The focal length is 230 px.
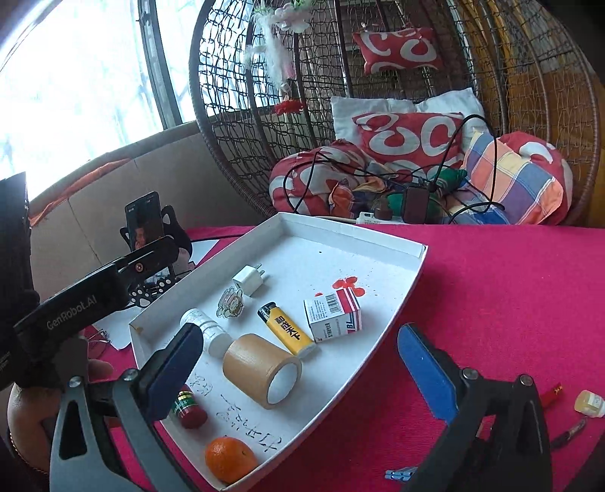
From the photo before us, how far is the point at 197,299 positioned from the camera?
1.014 feet

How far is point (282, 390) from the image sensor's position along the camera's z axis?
0.591 ft

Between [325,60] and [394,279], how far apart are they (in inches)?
33.36

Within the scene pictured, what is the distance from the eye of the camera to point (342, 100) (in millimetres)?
701

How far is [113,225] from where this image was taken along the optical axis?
1.282ft

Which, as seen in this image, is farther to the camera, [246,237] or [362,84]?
[362,84]

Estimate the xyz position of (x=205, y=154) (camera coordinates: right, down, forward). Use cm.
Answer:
(-29.1, -31.1, 62.7)

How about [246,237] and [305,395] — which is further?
[246,237]

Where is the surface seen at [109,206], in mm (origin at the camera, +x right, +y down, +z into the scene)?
(-419, -108, 377)

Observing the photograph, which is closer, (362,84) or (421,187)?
(421,187)

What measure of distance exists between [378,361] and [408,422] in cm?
6.5

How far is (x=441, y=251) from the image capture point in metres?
0.273

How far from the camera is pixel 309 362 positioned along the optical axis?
20.2cm

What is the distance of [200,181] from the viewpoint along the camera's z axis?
2.025 ft

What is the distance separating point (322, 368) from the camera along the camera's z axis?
7.64 inches

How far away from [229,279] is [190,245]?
10.8cm
